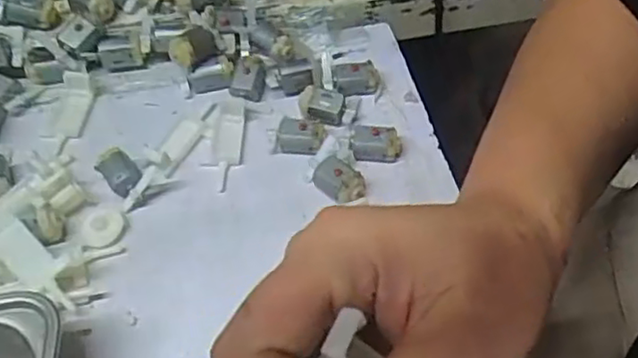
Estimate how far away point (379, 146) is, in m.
0.381
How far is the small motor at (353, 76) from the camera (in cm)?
42.0
